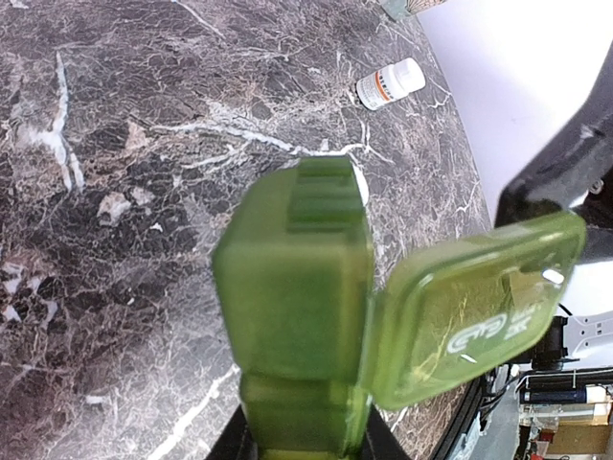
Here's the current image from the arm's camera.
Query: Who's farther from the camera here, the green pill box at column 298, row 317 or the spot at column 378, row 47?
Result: the spot at column 378, row 47
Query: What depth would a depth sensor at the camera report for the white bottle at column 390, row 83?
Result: ~0.260 m
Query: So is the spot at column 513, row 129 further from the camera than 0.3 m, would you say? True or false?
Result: true
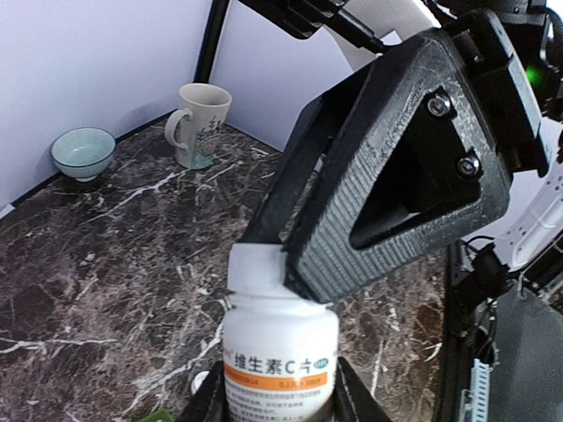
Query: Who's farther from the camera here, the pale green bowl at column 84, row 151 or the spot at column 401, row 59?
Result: the pale green bowl at column 84, row 151
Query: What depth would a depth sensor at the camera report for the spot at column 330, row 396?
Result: ~0.072 m
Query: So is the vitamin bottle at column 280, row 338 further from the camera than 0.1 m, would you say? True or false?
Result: false
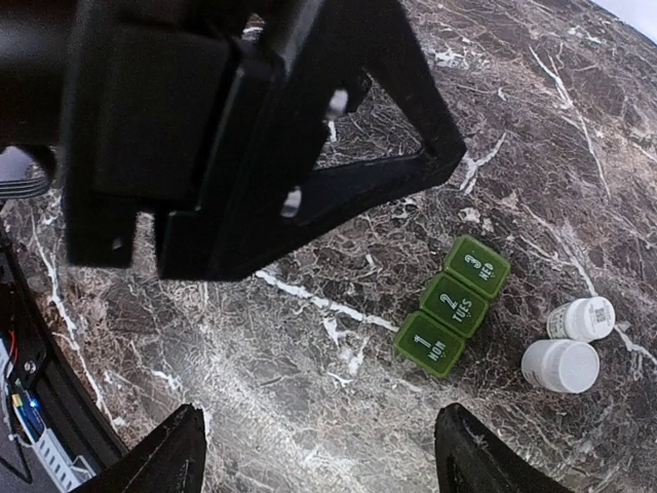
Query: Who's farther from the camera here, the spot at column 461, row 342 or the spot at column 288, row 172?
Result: the spot at column 461, row 342
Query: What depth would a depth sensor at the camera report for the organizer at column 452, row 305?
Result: ~0.206 m
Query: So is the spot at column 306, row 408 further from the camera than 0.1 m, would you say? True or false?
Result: true
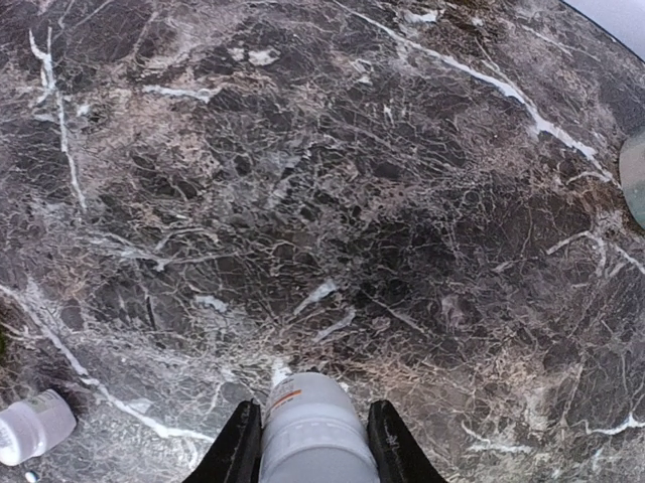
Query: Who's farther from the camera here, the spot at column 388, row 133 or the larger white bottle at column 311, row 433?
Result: the spot at column 388, row 133
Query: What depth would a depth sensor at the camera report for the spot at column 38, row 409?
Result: ~0.120 m
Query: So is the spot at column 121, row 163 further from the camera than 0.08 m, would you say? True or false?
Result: true
